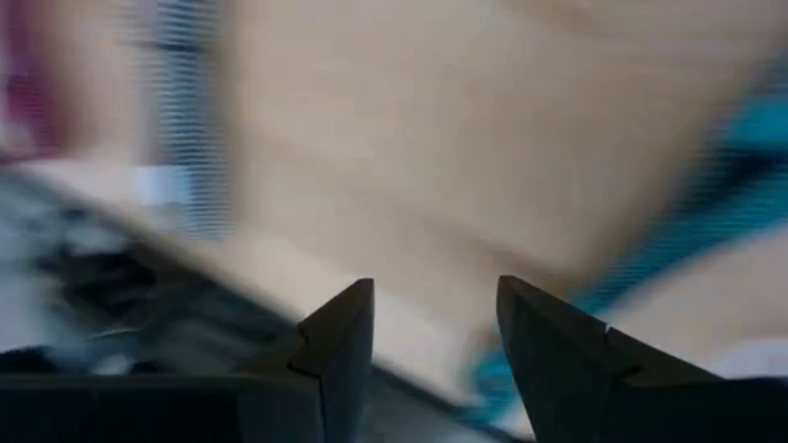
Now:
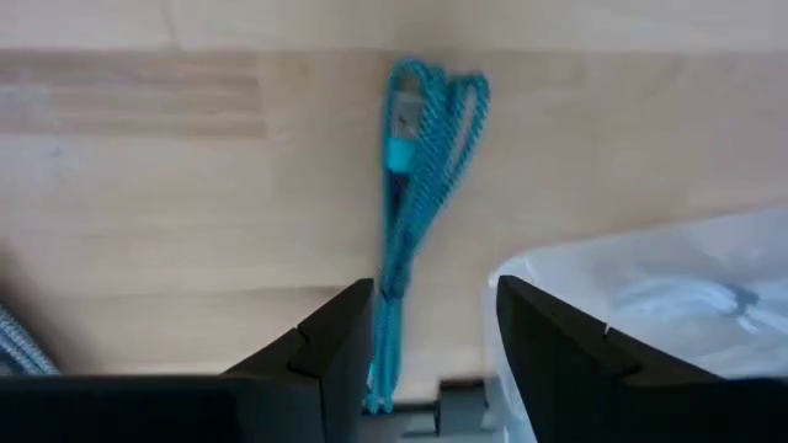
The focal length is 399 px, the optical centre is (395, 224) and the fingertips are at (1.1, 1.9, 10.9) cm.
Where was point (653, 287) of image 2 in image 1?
out of view
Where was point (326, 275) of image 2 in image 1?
[531, 241]
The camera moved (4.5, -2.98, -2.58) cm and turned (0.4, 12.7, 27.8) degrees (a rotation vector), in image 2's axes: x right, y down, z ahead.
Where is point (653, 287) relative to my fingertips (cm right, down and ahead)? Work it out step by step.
Match in image 1: out of view, so can't triangulate
Depth ≈ 17.8 cm
Right of the camera = (x - centre x) * depth / focal length = (653 - 395) * 17.8 / 399 = 11.5 cm
Down from the camera = (y - centre y) * depth / focal length = (287 - 224) * 17.8 / 399 = 2.8 cm
Offset = (right, down, depth) - fingertips = (11.5, 2.8, 17.8) - (1.1, 1.9, 10.9) = (10.4, 0.9, 6.9) cm
Is that point where the fingertips would close? no
